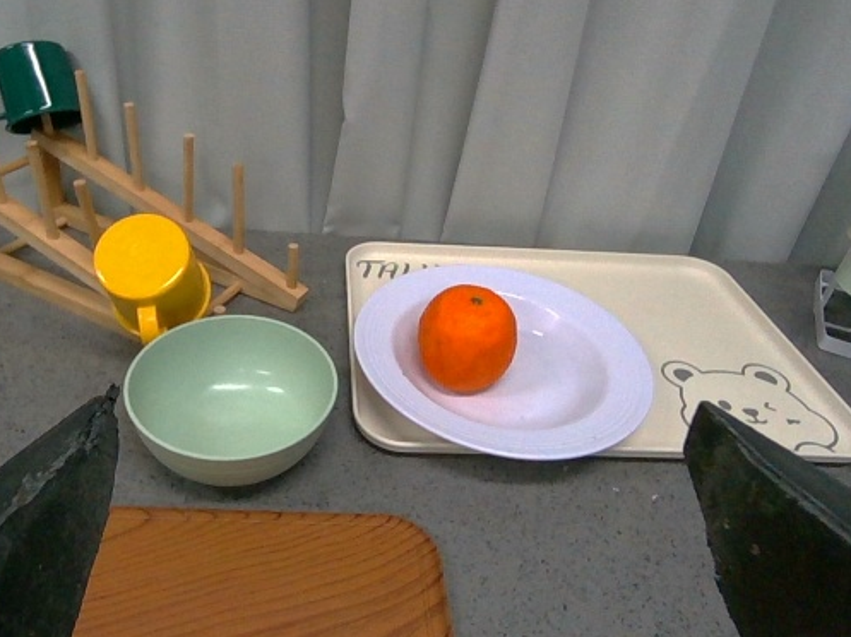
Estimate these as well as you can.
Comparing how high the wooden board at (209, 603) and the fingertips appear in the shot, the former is lower.
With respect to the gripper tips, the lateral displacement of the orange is 0.08 m right.
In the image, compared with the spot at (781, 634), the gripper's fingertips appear higher.
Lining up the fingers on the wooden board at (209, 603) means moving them 0.08 m left and 0.25 m down.
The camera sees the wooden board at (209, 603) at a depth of 0.36 m.
